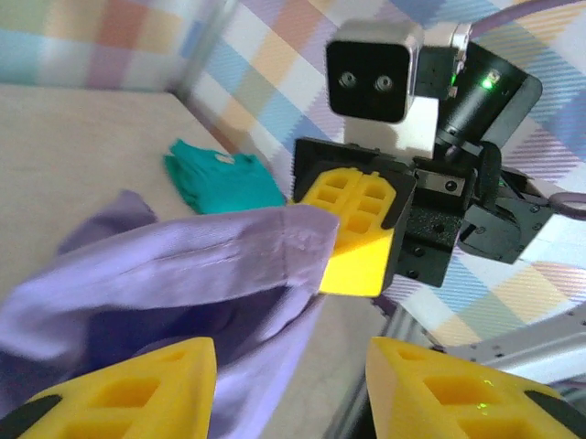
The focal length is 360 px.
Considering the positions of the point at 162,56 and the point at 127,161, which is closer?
the point at 127,161

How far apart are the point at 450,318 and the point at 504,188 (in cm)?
55.6

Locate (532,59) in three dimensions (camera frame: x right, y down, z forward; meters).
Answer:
(0.395, -0.260, 0.574)

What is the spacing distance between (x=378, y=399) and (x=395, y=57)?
138mm

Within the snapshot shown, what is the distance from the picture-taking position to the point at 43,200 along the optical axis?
452 millimetres

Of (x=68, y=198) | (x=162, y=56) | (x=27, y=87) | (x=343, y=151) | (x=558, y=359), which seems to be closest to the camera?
(x=343, y=151)

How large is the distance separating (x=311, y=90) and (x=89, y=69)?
43.4 centimetres

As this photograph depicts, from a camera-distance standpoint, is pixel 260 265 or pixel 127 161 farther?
pixel 127 161

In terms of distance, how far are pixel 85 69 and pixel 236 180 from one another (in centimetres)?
34.9

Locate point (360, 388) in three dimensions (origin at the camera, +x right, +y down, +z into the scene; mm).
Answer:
(111, 256, 546)

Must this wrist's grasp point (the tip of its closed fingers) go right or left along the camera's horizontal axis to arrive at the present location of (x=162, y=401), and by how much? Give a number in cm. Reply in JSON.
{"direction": "left", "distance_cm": 2.3}

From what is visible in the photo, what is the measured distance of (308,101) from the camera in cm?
77.1

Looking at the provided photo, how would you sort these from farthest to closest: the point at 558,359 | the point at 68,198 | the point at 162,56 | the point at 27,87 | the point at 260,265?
the point at 162,56 → the point at 27,87 → the point at 68,198 → the point at 558,359 → the point at 260,265

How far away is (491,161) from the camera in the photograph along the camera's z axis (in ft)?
0.787

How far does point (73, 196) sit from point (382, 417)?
20.33 inches

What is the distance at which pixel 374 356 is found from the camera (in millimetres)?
86

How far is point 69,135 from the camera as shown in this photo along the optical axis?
21.77 inches

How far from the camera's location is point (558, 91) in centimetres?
57.0

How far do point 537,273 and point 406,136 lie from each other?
0.629 m

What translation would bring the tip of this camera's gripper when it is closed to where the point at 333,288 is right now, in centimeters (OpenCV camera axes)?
(1.8, -0.8, 5.4)

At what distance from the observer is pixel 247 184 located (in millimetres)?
693

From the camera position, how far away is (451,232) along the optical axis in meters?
0.190

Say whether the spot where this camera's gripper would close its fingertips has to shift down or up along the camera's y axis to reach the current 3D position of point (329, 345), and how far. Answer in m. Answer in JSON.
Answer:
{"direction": "down", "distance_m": 0.165}

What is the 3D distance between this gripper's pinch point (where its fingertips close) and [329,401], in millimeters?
468

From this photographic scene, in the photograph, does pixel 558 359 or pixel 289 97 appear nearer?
pixel 558 359

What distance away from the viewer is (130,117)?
26.71 inches

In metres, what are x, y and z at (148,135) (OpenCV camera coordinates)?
(-0.262, -0.160, 0.675)
